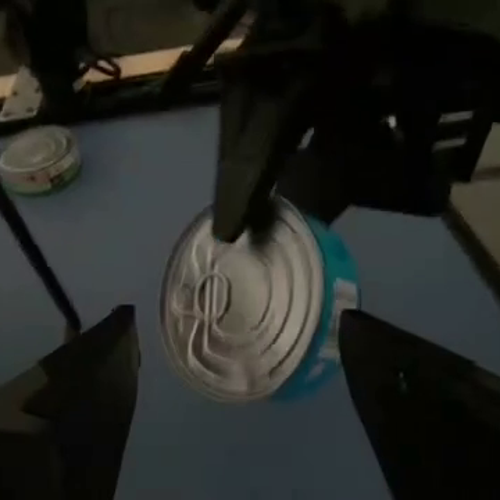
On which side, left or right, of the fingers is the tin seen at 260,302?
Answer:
Right
